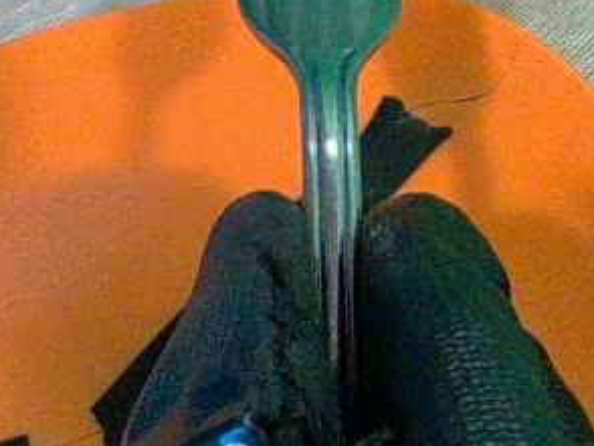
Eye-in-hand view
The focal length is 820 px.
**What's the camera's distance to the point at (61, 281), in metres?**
In this image, the depth of the point at (61, 281) is roughly 0.164 m.

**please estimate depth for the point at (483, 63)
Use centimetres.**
The z-distance from the camera to the point at (483, 63) is 17.7 cm.

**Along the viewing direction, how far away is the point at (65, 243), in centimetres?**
Looking through the camera, the point at (65, 243) is about 16.8 cm away.

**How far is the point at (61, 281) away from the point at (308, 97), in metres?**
The straight-line distance between the point at (61, 281) and the point at (308, 97) is 0.080 m.

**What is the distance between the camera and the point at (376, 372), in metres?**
The camera sees the point at (376, 372) at a depth of 0.078 m.

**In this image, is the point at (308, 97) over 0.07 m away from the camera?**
yep

